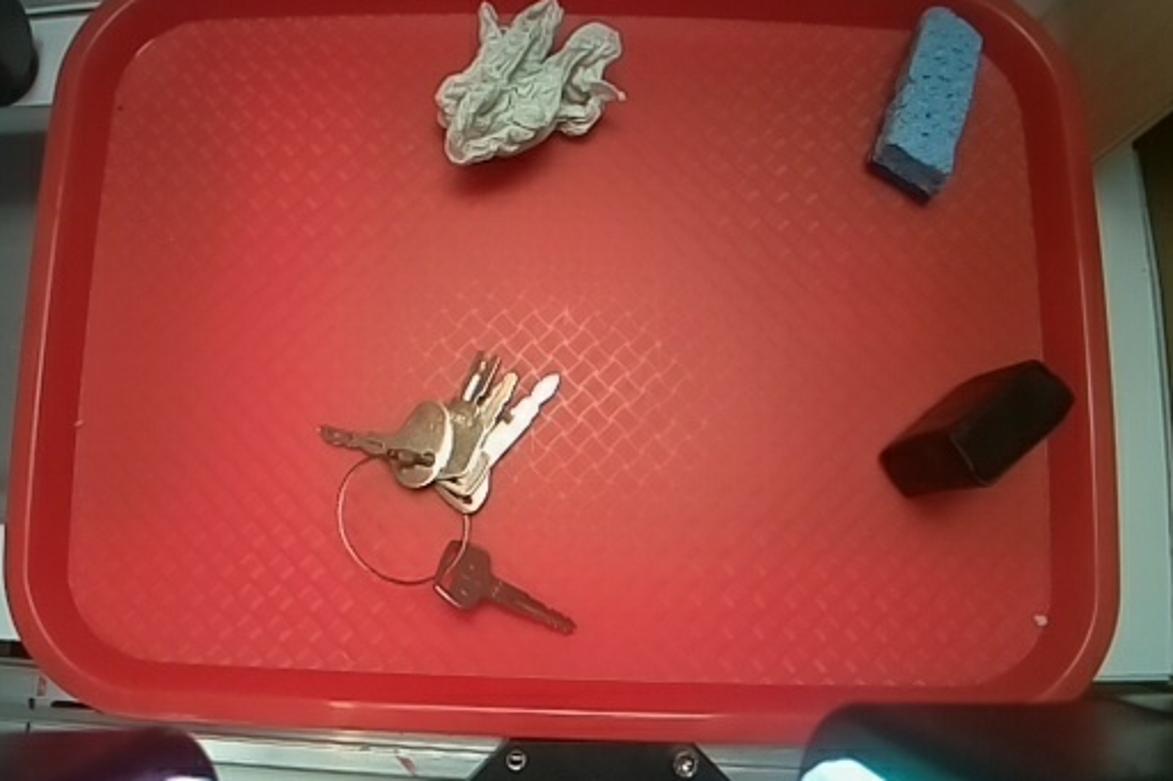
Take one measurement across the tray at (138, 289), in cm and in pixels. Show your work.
Real size ≈ 42.1 cm
Edges: (25, 330), (1106, 359)
Size in the image = sqrt((1106 - 25)^2 + (359 - 330)^2) = 1081 px
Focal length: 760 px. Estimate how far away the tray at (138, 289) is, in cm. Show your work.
Distance from the camera = focal length * real size / size in the image = 760 * 42.1 / 1081 = 29.6 cm
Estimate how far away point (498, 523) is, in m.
0.286
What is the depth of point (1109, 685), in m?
0.289
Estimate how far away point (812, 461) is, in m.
0.285
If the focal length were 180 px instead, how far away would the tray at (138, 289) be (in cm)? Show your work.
Distance from the camera = focal length * real size / size in the image = 180 * 42.1 / 1081 = 7.0 cm
